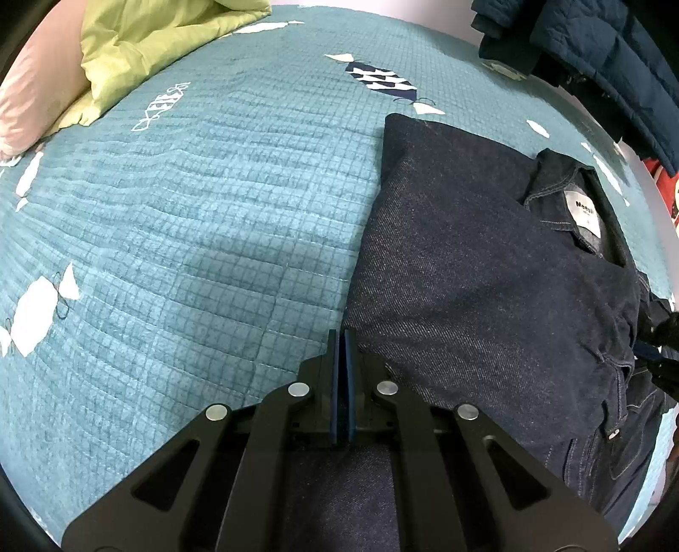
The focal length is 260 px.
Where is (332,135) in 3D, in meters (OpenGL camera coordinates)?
(-0.006, 0.110, -0.189)

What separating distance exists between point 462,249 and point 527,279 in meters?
0.052

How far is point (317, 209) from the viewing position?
6.30 inches

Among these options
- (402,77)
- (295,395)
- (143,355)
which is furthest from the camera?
(402,77)

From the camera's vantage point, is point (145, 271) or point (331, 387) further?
point (145, 271)

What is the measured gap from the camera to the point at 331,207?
0.161 metres

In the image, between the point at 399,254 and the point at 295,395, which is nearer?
the point at 295,395

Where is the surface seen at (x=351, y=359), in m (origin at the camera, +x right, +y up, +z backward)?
(0.004, -0.032, -0.093)

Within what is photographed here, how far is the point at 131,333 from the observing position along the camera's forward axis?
11.6cm

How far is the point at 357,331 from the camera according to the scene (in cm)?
12.0

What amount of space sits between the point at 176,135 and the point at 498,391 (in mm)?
306

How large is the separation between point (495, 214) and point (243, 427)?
0.586 feet

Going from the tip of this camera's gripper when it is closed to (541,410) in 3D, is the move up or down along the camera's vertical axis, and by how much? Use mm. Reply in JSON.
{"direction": "down", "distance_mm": 50}

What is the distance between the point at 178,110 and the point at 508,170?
0.329 metres

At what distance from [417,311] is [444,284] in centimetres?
2.2

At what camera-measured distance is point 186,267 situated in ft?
0.449

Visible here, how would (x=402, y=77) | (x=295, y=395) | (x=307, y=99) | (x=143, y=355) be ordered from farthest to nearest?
(x=402, y=77) → (x=307, y=99) → (x=143, y=355) → (x=295, y=395)

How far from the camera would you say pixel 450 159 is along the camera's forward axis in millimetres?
157

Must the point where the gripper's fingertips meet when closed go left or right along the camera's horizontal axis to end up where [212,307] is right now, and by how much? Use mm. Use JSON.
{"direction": "left", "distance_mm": 70}

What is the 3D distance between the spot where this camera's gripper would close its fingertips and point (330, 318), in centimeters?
1.3

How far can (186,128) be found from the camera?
0.595 ft

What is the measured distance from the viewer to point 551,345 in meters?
0.118

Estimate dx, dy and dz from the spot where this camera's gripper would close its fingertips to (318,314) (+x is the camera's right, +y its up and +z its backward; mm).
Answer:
(-11, 13, -5)

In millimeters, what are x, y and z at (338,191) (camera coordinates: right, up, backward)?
(-1, 54, -167)

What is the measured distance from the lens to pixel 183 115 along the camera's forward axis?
0.189 metres

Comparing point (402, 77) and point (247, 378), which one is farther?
point (402, 77)

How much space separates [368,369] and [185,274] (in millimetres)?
118
